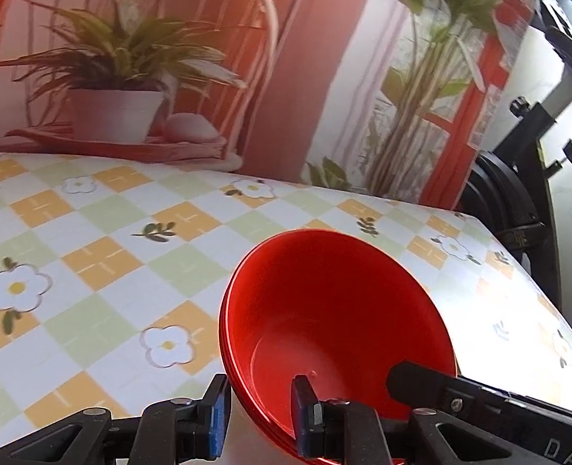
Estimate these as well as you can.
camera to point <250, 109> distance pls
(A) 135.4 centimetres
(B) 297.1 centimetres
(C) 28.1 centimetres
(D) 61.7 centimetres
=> D
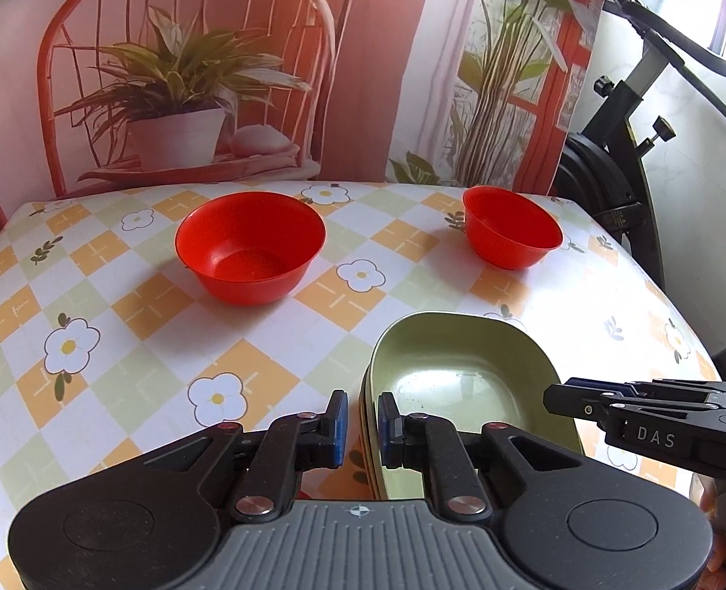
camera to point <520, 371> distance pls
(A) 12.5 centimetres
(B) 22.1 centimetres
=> B
